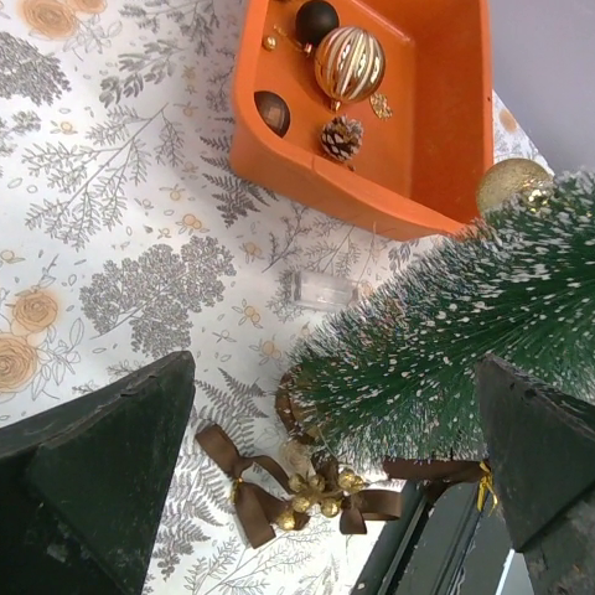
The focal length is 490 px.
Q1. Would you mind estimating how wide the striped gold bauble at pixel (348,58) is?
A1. 7 cm, roughly.

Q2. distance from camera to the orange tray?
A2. Approximately 58 cm.

